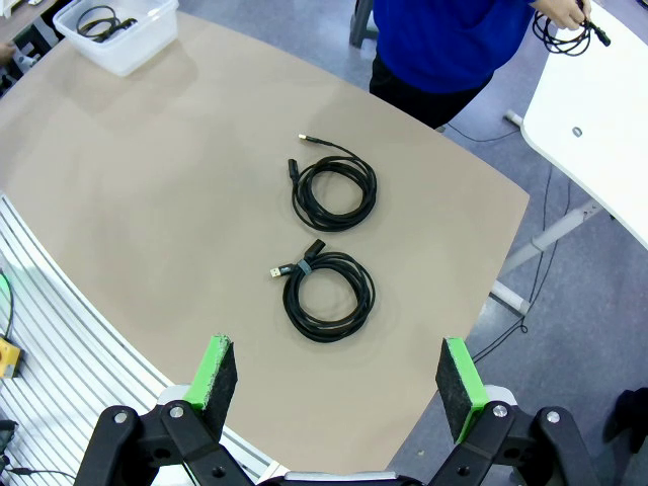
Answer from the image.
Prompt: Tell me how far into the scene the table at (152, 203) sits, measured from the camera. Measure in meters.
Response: Roughly 0.554m from the viewpoint.

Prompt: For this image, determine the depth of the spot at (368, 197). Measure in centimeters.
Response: Estimated at 55.3cm.

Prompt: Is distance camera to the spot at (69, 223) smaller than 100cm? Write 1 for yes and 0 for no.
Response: 1

